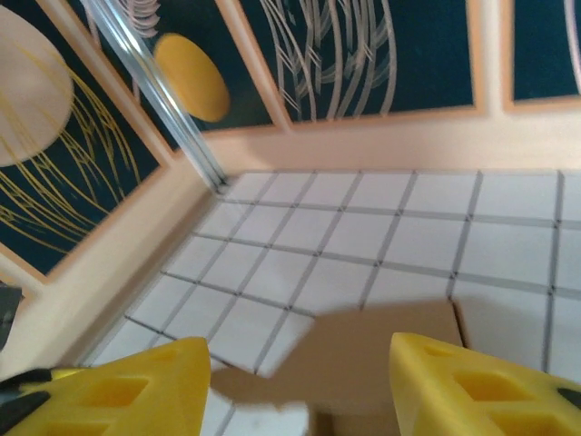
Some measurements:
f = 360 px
Input: Pixel [509, 41] or the aluminium post at [158, 91], which one's closer?
1. the aluminium post at [158, 91]
2. pixel [509, 41]
Output: 2
Input: Pixel [101, 405] or pixel [432, 38], which one's closer?
1. pixel [432, 38]
2. pixel [101, 405]
Output: 2
Input: Pixel [375, 263] or pixel [80, 338], which one's closer?
1. pixel [80, 338]
2. pixel [375, 263]
Output: 2
Input: Pixel [93, 315] or pixel [309, 25], which one's closer?
1. pixel [309, 25]
2. pixel [93, 315]
Output: 1
Input: How much distance lies between pixel [101, 405] and the aluminium post at [158, 91], point to point?
1. 0.344 metres
2. 1.171 metres
3. 0.778 metres
4. 0.517 metres
Output: 3
